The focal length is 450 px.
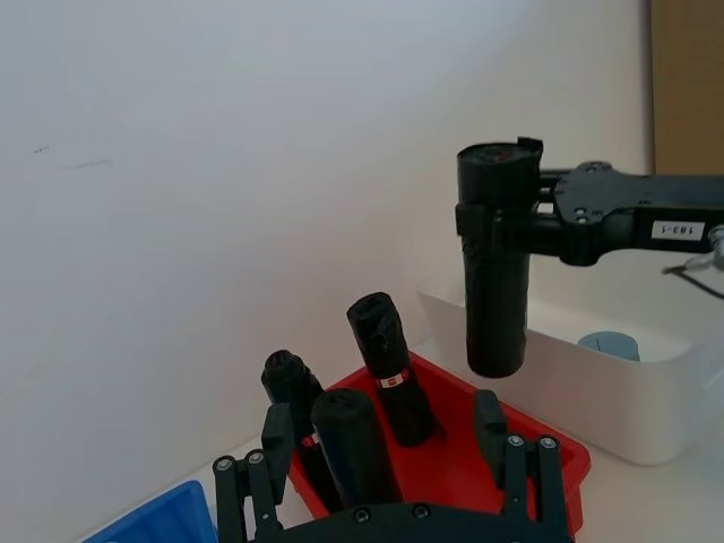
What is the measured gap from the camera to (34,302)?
40.4 cm

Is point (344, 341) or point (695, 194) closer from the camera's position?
point (695, 194)

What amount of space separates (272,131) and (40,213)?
232 millimetres

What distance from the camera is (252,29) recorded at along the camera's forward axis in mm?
456

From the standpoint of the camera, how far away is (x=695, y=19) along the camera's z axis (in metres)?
0.688

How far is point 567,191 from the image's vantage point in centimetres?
24.2

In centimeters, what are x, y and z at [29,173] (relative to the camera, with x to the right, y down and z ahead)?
(-29.4, -8.0, 38.8)

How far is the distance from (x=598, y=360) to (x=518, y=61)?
0.474 m

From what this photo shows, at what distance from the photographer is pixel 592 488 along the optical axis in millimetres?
358

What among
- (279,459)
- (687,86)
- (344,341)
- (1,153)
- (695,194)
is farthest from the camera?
(687,86)

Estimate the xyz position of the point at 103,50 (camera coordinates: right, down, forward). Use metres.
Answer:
(-0.235, -0.194, 0.399)

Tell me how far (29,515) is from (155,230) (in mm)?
299

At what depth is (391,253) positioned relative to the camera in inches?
23.08

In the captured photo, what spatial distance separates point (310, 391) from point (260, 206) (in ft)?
0.741

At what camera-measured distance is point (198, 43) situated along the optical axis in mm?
435

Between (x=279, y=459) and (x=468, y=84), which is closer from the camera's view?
(x=279, y=459)

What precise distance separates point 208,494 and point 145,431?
9.6cm

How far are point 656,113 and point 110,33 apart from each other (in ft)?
2.740

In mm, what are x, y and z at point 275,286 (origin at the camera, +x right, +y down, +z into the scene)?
(-102, 25, 515)

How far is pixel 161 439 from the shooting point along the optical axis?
47.9cm

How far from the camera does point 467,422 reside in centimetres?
41.4

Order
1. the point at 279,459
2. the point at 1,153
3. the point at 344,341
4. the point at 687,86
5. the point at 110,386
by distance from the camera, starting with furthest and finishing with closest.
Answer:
the point at 687,86 → the point at 344,341 → the point at 110,386 → the point at 1,153 → the point at 279,459

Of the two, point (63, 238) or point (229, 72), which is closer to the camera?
point (63, 238)
